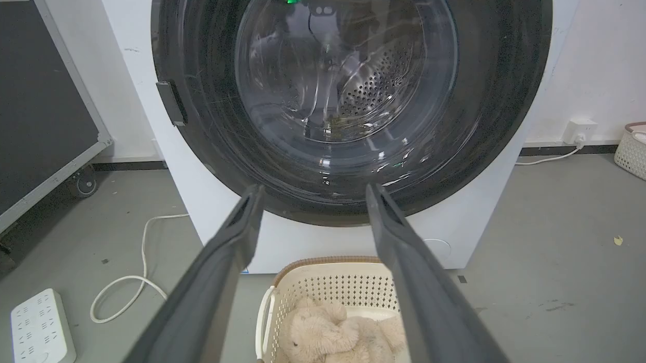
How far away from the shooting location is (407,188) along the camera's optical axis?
1.342 ft

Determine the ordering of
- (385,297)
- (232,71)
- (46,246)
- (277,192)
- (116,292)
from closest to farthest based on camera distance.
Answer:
(232,71) → (277,192) → (385,297) → (116,292) → (46,246)

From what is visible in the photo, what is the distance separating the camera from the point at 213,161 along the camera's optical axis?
0.389 meters

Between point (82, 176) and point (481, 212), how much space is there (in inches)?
52.94

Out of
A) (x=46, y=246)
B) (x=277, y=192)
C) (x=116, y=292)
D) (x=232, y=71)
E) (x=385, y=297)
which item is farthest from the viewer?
(x=46, y=246)

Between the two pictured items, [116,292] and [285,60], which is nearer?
[285,60]

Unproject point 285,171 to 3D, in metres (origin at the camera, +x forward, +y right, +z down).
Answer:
(0.422, -0.063, -0.016)

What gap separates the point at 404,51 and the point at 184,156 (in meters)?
0.390

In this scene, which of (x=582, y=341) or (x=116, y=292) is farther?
(x=116, y=292)

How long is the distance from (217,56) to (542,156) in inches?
50.12

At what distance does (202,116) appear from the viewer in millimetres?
358

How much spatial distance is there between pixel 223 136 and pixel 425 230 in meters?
0.424

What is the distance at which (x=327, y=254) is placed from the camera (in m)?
0.568

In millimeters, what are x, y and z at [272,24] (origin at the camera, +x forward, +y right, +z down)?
(333, -69, -214)

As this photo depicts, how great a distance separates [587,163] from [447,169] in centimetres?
106.9

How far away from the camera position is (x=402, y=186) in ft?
1.347

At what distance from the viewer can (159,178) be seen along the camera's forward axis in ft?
3.467

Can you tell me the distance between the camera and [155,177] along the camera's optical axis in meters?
1.059

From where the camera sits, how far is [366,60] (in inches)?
14.87

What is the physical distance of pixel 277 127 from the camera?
0.419 meters

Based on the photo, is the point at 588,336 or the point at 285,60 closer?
the point at 285,60

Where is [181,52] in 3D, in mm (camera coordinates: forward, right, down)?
(310, -179, -163)

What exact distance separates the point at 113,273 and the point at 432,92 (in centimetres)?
90.1
